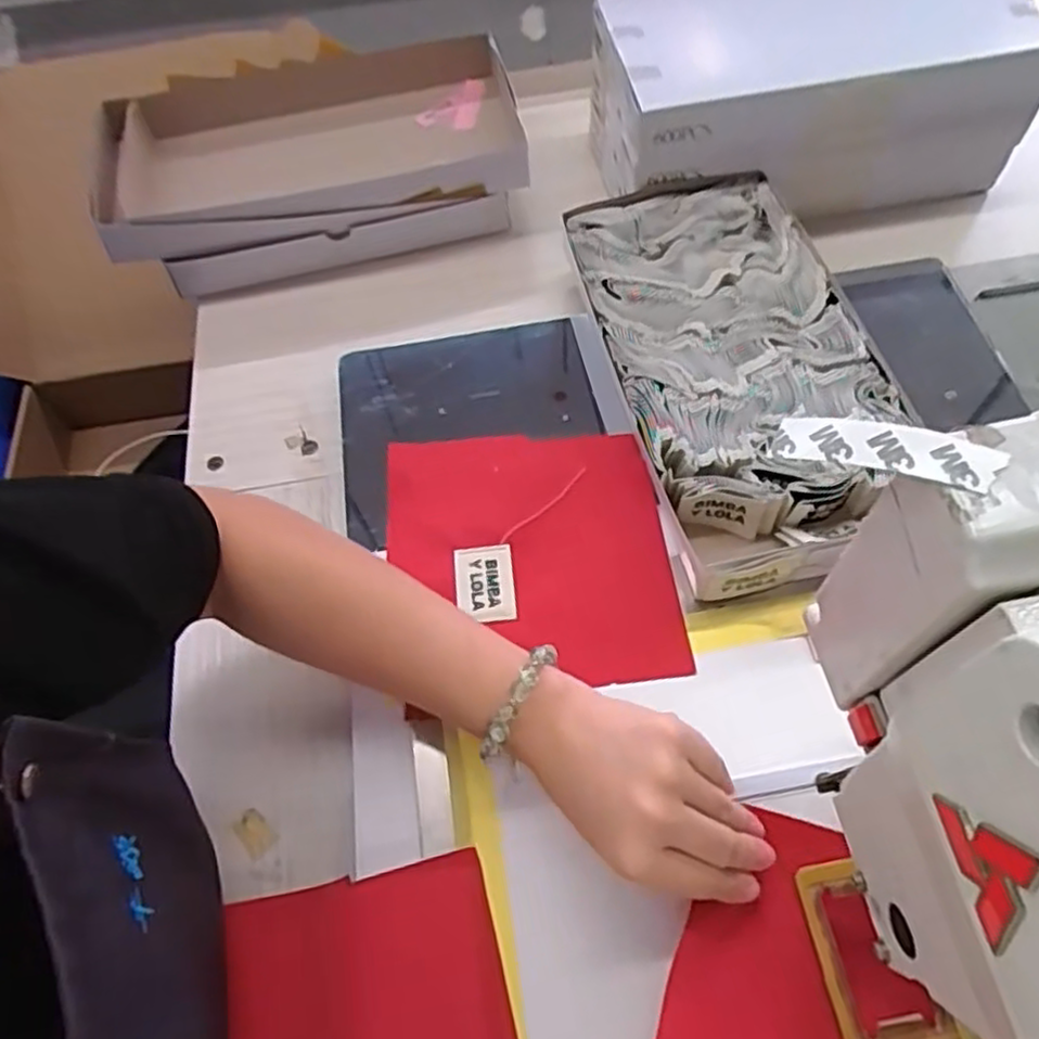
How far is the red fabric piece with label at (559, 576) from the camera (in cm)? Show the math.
Endpoints: (387, 558), (669, 558)
Real span ≈ 17.6 cm
Span in the image = 669 - 387 = 282 px
Focal length ≈ 750 px
Depth = focal length × real span / span in the image = 750 × 17.6 / 282 = 46.8 cm
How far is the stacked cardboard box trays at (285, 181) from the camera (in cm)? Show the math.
Endpoints: (90, 209), (519, 116)
Real span ≈ 36.9 cm
Span in the image = √((519 - 90)² + (209 - 116)²) = 439 px
Depth = focal length × real span / span in the image = 750 × 36.9 / 439 = 63.0 cm
